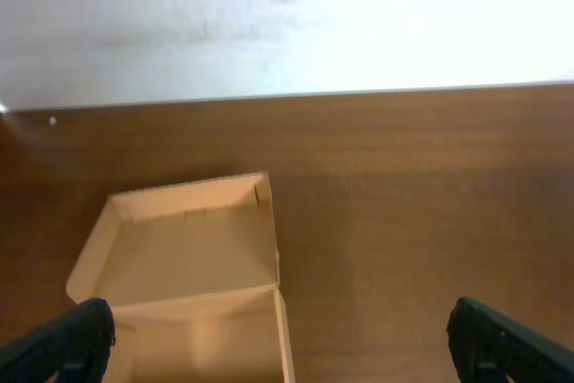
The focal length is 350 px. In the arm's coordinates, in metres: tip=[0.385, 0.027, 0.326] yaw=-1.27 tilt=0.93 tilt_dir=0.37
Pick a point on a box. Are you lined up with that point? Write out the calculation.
Box: at (179, 262)
Spot straight below the gripper: (310, 356)
Error right in the picture ~ -0.139 m
Error up in the picture ~ 0.090 m
Picture right, in the arm's axes = (cos(yaw), sin(yaw)) = (cos(-1.27), sin(-1.27)) = (0.296, -0.955)
Picture up, in the arm's axes = (-sin(yaw), cos(yaw)) = (0.955, 0.296)
Move = error right * picture right + error up * picture up = -0.139 * (0.296, -0.955) + 0.090 * (0.955, 0.296) = (0.045, 0.159) m
New position = tip + move = (0.385, 0.027) + (0.045, 0.159) = (0.430, 0.186) m
Length of the move = sqrt(0.045**2 + 0.159**2) = 0.165 m
Lined up (within 0.02 m)? 0.165 >= 0.02, so no
